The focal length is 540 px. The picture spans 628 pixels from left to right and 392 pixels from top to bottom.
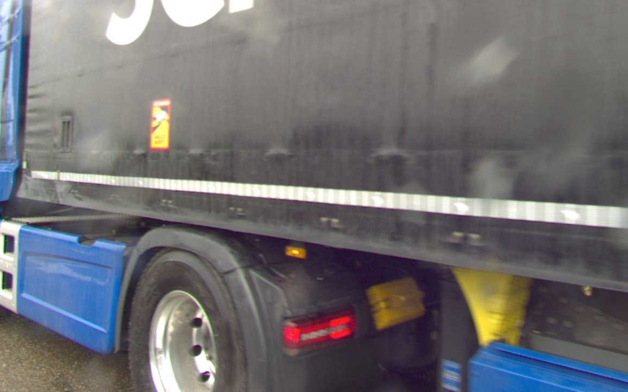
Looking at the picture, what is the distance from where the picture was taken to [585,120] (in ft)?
4.35

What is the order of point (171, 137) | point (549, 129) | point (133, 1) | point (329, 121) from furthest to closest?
1. point (133, 1)
2. point (171, 137)
3. point (329, 121)
4. point (549, 129)

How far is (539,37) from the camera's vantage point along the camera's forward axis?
4.65 feet

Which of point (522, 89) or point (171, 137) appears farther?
point (171, 137)

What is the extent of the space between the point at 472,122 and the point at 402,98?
0.28 m

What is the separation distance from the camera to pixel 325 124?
199cm

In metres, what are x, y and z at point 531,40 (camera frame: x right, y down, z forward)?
(0.60, -0.41, 1.41)

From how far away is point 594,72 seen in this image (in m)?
1.34

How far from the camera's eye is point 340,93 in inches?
74.1

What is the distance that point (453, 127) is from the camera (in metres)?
1.62

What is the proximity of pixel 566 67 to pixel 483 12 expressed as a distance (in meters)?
0.31

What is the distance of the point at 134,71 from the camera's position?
117 inches

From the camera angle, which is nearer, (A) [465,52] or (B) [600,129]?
(B) [600,129]

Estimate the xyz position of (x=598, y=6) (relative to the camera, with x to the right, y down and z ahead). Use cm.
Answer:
(72, -46, 128)

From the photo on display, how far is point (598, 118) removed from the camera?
1.33m

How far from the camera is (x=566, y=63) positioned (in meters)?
1.37

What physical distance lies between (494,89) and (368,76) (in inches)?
17.8

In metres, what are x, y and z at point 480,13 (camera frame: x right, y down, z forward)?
(0.49, -0.53, 1.54)

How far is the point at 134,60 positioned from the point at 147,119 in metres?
0.32

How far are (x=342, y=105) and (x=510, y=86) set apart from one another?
61 cm

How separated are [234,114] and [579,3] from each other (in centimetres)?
152

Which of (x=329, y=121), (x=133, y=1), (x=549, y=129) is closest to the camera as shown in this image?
(x=549, y=129)
